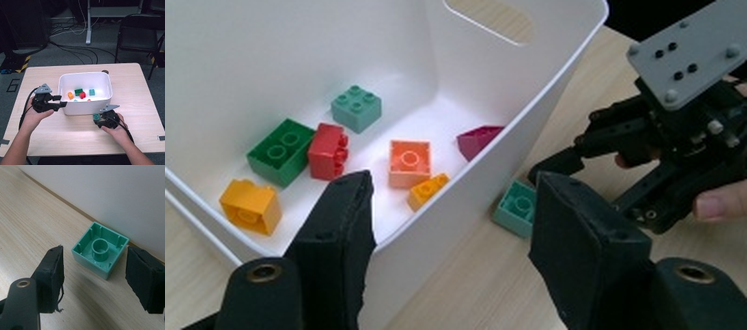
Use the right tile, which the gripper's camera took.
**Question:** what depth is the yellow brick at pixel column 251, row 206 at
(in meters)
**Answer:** About 0.253 meters

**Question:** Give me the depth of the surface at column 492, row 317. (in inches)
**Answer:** About 10.8 inches

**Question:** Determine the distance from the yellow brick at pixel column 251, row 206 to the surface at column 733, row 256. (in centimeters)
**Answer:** About 37.4 centimeters

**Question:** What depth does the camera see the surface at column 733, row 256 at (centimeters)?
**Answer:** About 34.6 centimeters

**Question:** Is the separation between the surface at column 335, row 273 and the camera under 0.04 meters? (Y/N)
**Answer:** N

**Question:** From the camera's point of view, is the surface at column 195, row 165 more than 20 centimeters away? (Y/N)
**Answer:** Y

